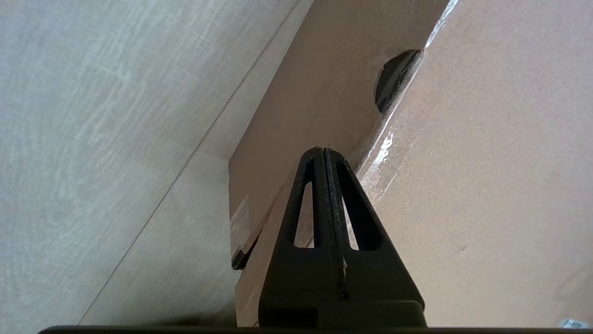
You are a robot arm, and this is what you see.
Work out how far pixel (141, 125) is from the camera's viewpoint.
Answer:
Roughly 27.9 centimetres from the viewpoint.
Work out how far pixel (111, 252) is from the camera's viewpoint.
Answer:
Roughly 35.3 centimetres from the viewpoint.
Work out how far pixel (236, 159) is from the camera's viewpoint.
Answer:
Roughly 29.6 centimetres from the viewpoint.
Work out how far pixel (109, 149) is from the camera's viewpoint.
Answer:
Roughly 28.4 centimetres from the viewpoint.
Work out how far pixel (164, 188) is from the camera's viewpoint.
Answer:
Roughly 32.2 centimetres from the viewpoint.
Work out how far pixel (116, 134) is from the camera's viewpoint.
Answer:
Roughly 27.8 centimetres from the viewpoint.
